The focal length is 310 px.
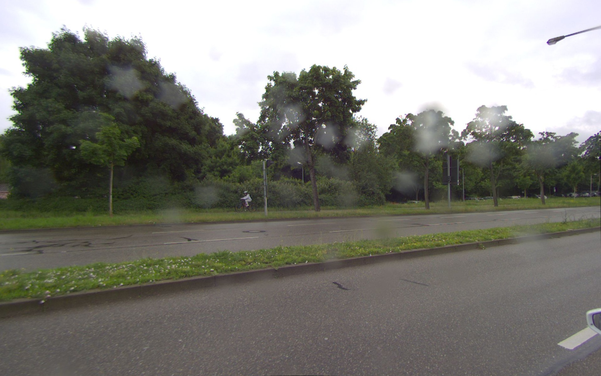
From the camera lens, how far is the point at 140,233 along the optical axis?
37.3 ft

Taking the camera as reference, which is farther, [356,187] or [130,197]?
[356,187]

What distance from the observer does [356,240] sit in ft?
22.9

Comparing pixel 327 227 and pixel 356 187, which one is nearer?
pixel 327 227

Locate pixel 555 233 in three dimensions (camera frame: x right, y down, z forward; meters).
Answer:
(8.82, 1.45, 10.76)

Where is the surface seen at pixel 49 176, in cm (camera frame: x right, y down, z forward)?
(-1681, -86, 2049)

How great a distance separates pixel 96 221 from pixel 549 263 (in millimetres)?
16571

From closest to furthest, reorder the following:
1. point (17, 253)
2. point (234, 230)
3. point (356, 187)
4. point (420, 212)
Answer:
point (17, 253) < point (234, 230) < point (420, 212) < point (356, 187)

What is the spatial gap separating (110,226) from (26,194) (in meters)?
11.2

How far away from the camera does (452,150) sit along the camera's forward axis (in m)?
25.5

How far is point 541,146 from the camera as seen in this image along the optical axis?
4009 centimetres

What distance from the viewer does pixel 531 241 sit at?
9.07 meters

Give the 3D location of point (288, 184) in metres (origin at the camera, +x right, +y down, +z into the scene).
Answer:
(-1.39, -0.53, 28.87)

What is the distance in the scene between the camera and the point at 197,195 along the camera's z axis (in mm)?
23675

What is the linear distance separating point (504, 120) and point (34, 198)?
4182cm

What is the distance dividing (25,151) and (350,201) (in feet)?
81.3

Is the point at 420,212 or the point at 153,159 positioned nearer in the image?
the point at 153,159

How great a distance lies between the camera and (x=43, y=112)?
18170mm

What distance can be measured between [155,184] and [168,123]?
4.28 meters

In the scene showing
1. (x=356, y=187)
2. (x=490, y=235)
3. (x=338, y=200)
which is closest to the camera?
(x=490, y=235)

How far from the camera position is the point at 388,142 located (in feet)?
88.8

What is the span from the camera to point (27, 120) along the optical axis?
61.6ft

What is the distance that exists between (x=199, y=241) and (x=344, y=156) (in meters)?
17.0
